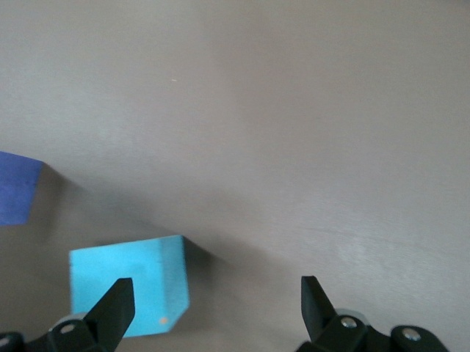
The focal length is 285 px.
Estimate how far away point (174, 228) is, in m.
0.243
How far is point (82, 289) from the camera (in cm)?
18.2
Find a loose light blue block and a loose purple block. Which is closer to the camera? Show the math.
Loose light blue block: pixel (150, 279), depth ≈ 18.1 cm
Loose purple block: pixel (16, 188), depth ≈ 23.4 cm
Depths: 18.1 < 23.4
Closer to the camera: loose light blue block
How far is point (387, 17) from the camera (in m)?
0.261
